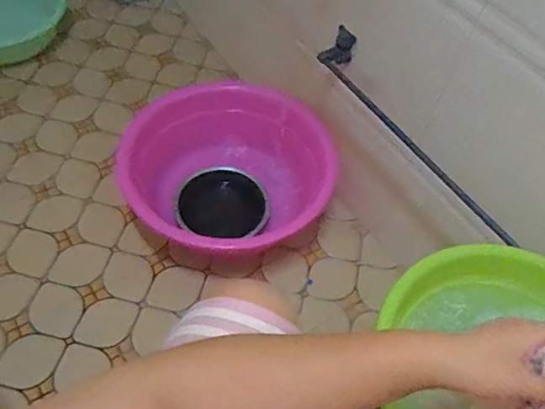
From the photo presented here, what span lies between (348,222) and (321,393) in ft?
2.543

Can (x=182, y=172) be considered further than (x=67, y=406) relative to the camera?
Yes

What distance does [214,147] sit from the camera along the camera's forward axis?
1.154 meters

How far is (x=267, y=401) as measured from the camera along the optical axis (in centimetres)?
38.2

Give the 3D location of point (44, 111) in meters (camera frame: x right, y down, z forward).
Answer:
(-0.608, -0.248, 1.305)

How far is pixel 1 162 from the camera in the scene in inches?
45.91

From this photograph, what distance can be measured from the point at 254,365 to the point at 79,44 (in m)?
1.236

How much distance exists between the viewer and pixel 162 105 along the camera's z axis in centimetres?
106.3

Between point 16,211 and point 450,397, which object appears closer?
point 450,397

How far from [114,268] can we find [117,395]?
71.5 centimetres

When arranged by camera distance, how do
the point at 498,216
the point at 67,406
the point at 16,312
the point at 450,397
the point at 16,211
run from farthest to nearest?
1. the point at 16,211
2. the point at 16,312
3. the point at 498,216
4. the point at 450,397
5. the point at 67,406

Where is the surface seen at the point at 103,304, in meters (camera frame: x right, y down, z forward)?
(-0.341, 0.201, 0.986)

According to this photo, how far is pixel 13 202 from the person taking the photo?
1.112m

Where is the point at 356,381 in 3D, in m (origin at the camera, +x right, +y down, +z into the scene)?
(0.066, 0.141, 0.388)

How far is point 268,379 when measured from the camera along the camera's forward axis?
386mm

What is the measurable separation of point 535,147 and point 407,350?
515mm

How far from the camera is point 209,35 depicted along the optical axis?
1.420 m

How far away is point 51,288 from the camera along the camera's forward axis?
3.242 ft

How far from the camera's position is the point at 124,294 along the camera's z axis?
997 mm

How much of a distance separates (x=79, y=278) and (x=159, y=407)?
0.717m

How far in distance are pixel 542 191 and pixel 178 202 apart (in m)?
0.688

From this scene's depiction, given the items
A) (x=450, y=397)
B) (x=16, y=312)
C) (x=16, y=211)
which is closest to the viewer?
(x=450, y=397)

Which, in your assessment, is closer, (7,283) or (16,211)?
(7,283)
